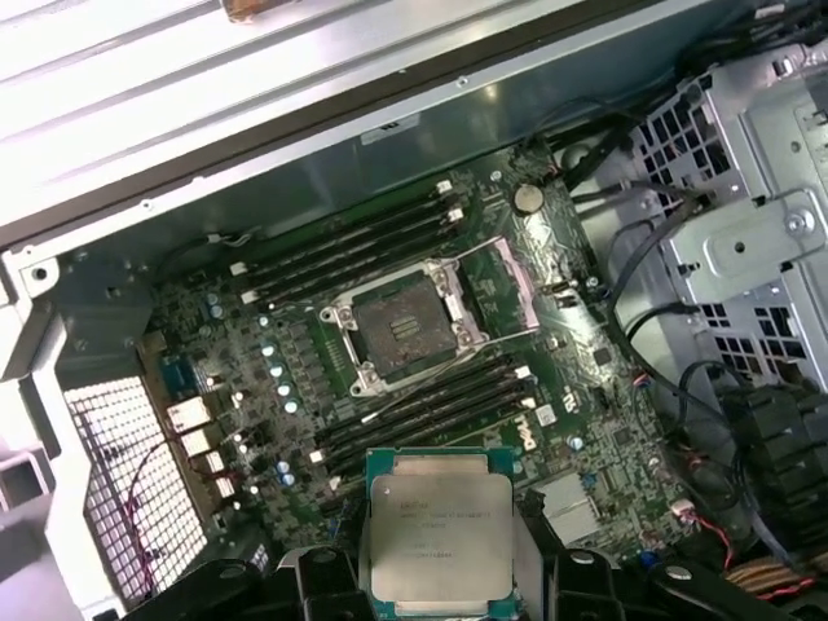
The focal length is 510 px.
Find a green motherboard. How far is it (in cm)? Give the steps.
Pixel: (453, 291)
Edge pixels: (268, 463), (607, 338)
Span in pixels = √((607 - 268)² + (463 - 338)²) = 361 px
True span ≈ 25.3 cm
Depth = focal length × true span / span in pixels = 510 × 25.3 / 361 = 35.7 cm
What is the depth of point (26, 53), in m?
0.37
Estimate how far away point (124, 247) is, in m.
0.26
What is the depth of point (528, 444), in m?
0.36
